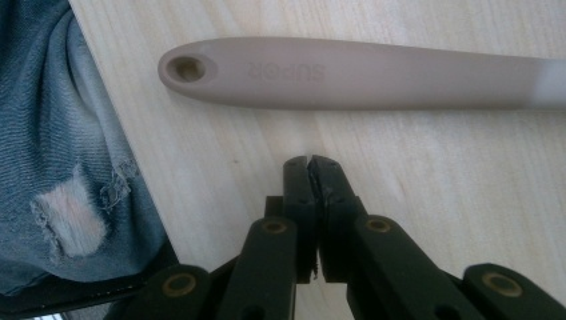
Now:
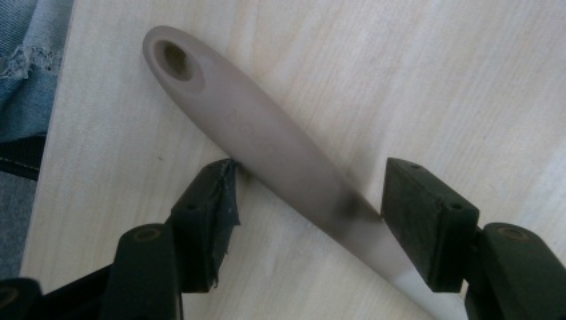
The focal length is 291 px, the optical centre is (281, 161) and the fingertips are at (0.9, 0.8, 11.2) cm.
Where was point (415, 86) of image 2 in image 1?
out of view
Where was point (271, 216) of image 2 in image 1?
[359, 142]
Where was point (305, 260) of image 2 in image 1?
[425, 161]
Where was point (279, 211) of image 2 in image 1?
[362, 132]
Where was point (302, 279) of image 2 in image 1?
[437, 181]
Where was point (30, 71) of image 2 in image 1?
[129, 184]
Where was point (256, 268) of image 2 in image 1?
[385, 200]
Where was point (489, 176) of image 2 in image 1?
out of view
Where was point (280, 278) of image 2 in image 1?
[416, 194]
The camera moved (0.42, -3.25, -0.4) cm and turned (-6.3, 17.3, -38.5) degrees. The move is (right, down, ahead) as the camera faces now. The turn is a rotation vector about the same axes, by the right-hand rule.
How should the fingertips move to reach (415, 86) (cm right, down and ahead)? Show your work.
Same point in image 1: out of view, so can't triangulate
Depth by eye ~ 10.6 cm
Right of the camera = (x - centre x) * depth / focal length = (415 - 281) * 10.6 / 291 = 4.9 cm
Down from the camera = (y - centre y) * depth / focal length = (86 - 161) * 10.6 / 291 = -2.7 cm
Offset = (right, down, depth) - fingertips = (4.9, -2.7, 10.6) - (0.9, 0.8, 11.2) = (4.0, -3.5, -0.6) cm
Would the fingertips close on that exact spot? no
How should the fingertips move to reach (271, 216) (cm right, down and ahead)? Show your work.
Same point in image 1: (359, 142)
Lens distortion: small
Without the rotation = (359, 142) rotated by (6.3, -17.3, 38.5) degrees = (281, 136)
Shift in y = 136 - 216 = -80 px
Pixels from centre = 136 - 161 = -25 px
Depth = (focal length * move down - pixels from centre * move ahead) / shift = (291 * (-3.25) - (-25) * (-0.4)) / (-80) = (-945.75 - 10) / (-80) = -955.75 / (-80) = 11.9 cm
Right of the camera = (x - centre x) * depth / focal length = (271 - 281) * 11.9 / 291 = -0.4 cm
Down from the camera = (y - centre y) * depth / focal length = (216 - 161) * 11.9 / 291 = 2.2 cm
Offset = (right, down, depth) - fingertips = (-0.4, 2.2, 11.9) - (0.9, 0.8, 11.2) = (-1.3, 1.4, 0.7) cm
Would the fingertips close on that exact spot? maybe
